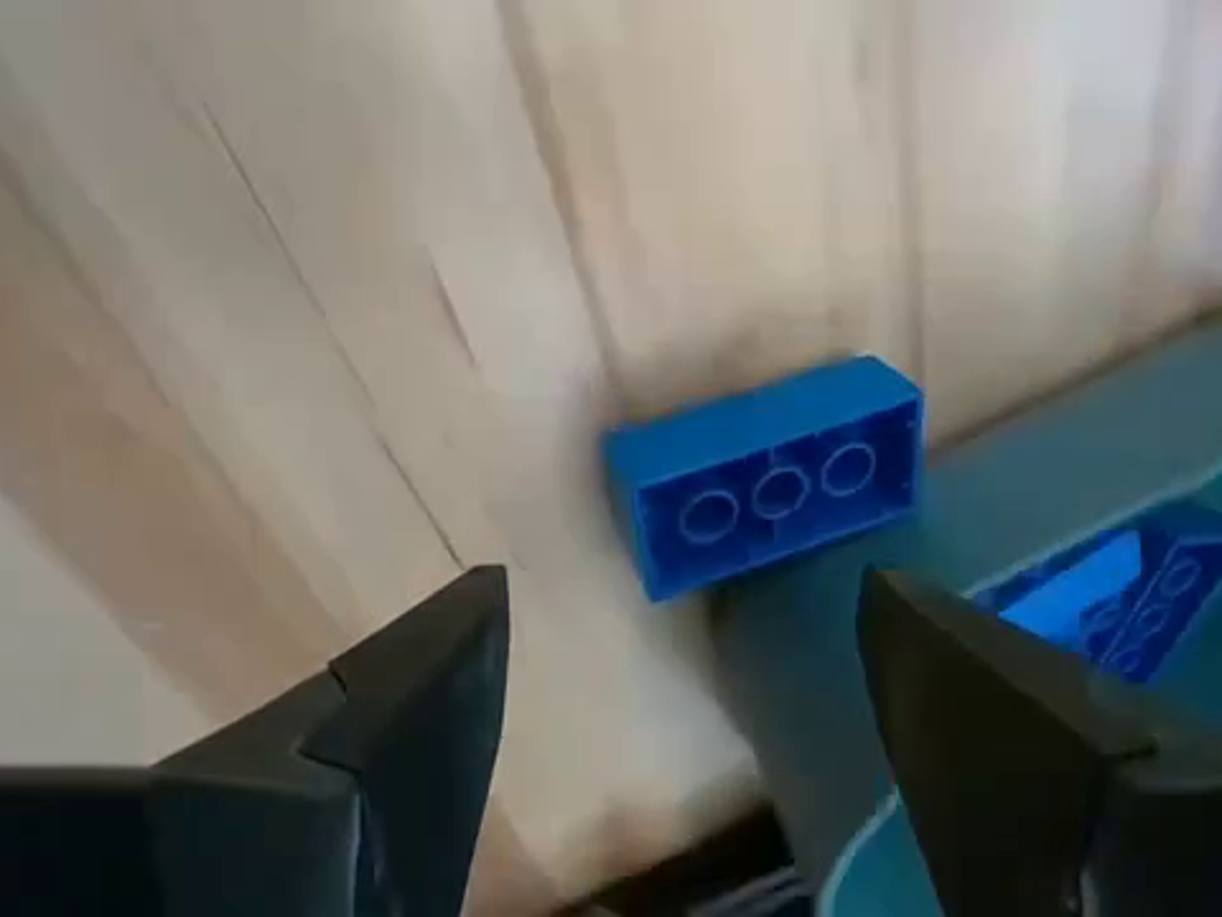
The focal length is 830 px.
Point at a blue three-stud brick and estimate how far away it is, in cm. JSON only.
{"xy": [765, 477], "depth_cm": 16.6}
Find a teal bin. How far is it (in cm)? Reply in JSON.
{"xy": [1154, 436], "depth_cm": 17.6}
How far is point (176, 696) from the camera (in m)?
0.18
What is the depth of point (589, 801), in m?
0.24
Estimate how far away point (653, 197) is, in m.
0.15
